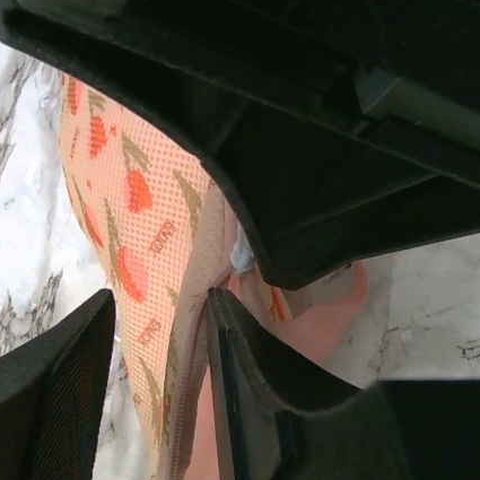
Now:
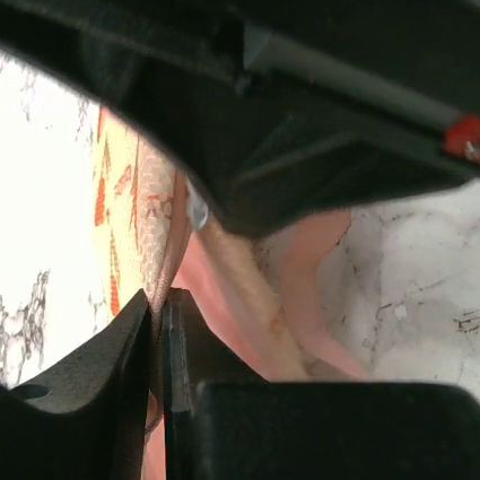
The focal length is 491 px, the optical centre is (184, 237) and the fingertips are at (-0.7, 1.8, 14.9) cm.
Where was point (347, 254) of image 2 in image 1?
[356, 277]
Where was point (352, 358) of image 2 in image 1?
[360, 377]
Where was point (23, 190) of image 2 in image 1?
[40, 194]
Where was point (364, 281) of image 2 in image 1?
[372, 304]
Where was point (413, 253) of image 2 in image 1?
[422, 280]
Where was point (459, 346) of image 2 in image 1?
[462, 372]
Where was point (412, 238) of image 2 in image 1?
[421, 266]
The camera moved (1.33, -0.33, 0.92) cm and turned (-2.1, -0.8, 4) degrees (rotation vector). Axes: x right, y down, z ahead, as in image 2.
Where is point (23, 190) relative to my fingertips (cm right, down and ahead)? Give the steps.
In image 1: (40, 194)
Lens distortion: small
Without the rotation = (40, 194) rotated by (2.1, 0.8, -4) degrees = (44, 186)
Shift in x = 44 - 23 = 21 px
Pixels from centre = 44 - 184 = -140 px
Depth = (focal length × move right - pixels from centre × move ahead) / shift = (491 × 1.33 - (-140) × 0.92) / 21 = (653.03 - (-128.8)) / 21 = 781.83 / 21 = 37.2 cm
Right of the camera = (x - centre x) × depth / focal length = (23 - 184) × 37.2 / 491 = -12.2 cm
Down from the camera = (y - centre y) × depth / focal length = (190 - 237) × 37.2 / 491 = -3.6 cm
From the fingertips = (right, down, depth) - fingertips = (-12.2, -3.6, 37.2) - (-0.7, 1.8, 14.9) = (-11.5, -5.4, 22.3) cm
Between the fingers? no
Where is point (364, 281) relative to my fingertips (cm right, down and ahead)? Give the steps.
In image 1: (372, 304)
Lens distortion: small
Without the rotation = (372, 304) rotated by (2.1, 0.8, -4) degrees = (383, 273)
Shift in x = 383 - 364 = 19 px
Pixels from centre = 383 - 184 = 199 px
Depth = (focal length × move right - pixels from centre × move ahead) / shift = (491 × 1.33 - 199 × 0.92) / 19 = (653.03 - 183.08) / 19 = 469.95 / 19 = 24.7 cm
Right of the camera = (x - centre x) × depth / focal length = (364 - 184) × 24.7 / 491 = 9.1 cm
Down from the camera = (y - centre y) × depth / focal length = (281 - 237) × 24.7 / 491 = 2.2 cm
From the fingertips = (right, down, depth) - fingertips = (9.1, 2.2, 24.7) - (-0.7, 1.8, 14.9) = (9.8, 0.4, 9.8) cm
Between the fingers? no
